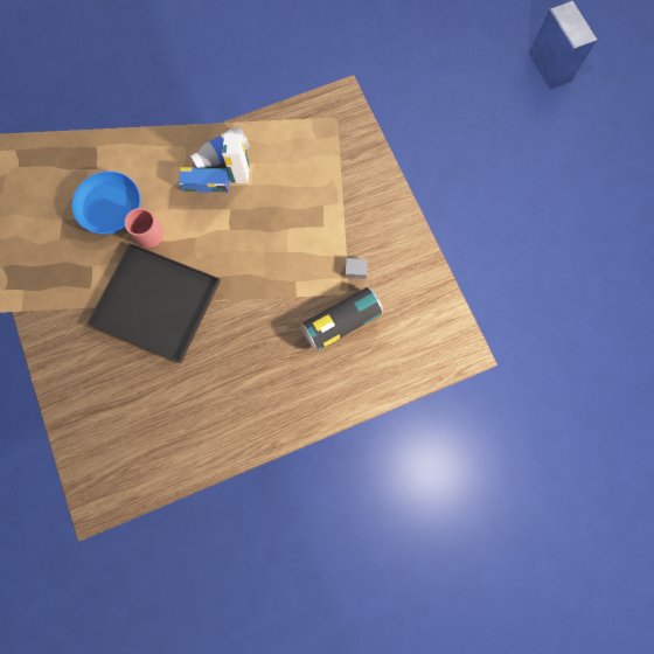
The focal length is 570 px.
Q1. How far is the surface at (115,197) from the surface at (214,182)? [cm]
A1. 18.6 cm

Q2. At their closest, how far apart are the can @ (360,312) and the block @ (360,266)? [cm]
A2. 2.5 cm

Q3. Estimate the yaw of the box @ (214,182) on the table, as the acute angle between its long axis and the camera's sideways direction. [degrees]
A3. 2°

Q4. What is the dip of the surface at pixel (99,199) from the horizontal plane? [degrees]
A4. 0°

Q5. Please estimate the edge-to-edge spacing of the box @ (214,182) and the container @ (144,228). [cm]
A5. 7.5 cm

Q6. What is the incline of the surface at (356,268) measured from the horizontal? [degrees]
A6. 2°

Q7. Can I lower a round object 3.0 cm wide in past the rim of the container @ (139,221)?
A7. yes

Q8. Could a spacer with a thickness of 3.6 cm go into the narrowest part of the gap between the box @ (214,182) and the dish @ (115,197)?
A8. yes

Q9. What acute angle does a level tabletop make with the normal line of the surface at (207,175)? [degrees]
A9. 90°

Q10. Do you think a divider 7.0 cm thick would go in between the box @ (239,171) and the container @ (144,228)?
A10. yes

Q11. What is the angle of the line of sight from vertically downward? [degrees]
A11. 14°

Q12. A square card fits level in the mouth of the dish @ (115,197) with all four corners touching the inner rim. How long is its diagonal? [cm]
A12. 11.7 cm

